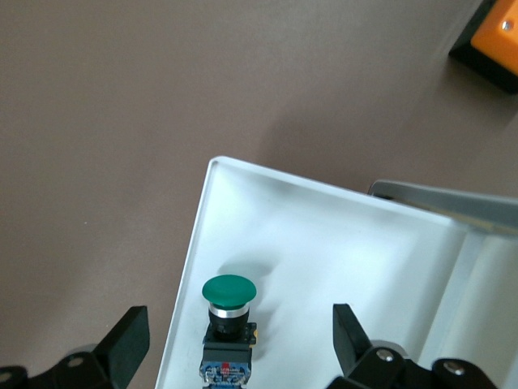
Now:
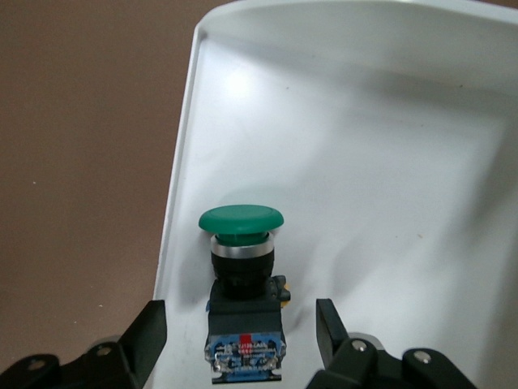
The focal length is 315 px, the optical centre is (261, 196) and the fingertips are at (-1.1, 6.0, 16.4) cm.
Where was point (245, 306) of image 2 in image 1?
[226, 345]
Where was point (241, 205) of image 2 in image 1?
[231, 277]
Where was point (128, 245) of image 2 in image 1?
[152, 274]
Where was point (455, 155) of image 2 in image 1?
[381, 252]
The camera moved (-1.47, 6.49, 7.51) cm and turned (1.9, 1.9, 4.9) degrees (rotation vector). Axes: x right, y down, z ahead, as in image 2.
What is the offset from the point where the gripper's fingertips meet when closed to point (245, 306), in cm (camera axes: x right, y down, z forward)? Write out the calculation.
Same point in image 1: (226, 345)
Lens distortion: small
With the camera's turn undone = (226, 345) rotated by (-1.9, -1.9, -4.9) degrees = (228, 362)
Parallax in y = 362 − 306 = 56 px
Pixels from centre = 362 − 196 = 166 px
Depth = (focal length × move down − pixels from centre × move ahead) / parallax = (315 × 6.49 − 166 × 7.51) / 56 = (2044.35 − 1246.66) / 56 = 797.69 / 56 = 14.2 cm
Right of the camera = (x − centre x) × depth / focal length = (245 − 261) × 14.2 / 315 = -0.7 cm
Down from the camera = (y − centre y) × depth / focal length = (306 − 196) × 14.2 / 315 = 5.0 cm
From the fingertips = (right, down, depth) − fingertips = (-0.7, 5.0, 14.2) − (-1.1, 6.0, 16.4) = (0.4, -1.0, -2.2) cm
Is that point where the fingertips would close? maybe
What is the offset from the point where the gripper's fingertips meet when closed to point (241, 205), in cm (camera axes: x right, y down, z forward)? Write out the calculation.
Same point in image 1: (231, 277)
Lens distortion: small
With the camera's turn undone = (231, 277) rotated by (-1.9, -1.9, -4.9) degrees = (228, 291)
Parallax in y = 291 − 205 = 86 px
Pixels from centre = 291 − 196 = 95 px
Depth = (focal length × move down − pixels from centre × move ahead) / parallax = (315 × 6.49 − 95 × 7.51) / 86 = (2044.35 − 713.45) / 86 = 1330.9 / 86 = 15.5 cm
Right of the camera = (x − centre x) × depth / focal length = (241 − 261) × 15.5 / 315 = -1.0 cm
Down from the camera = (y − centre y) × depth / focal length = (205 − 196) × 15.5 / 315 = 0.4 cm
From the fingertips = (right, down, depth) − fingertips = (-1.0, 0.4, 15.5) − (-1.1, 6.0, 16.4) = (0.1, -5.6, -0.9) cm
Is that point where the fingertips would close? no
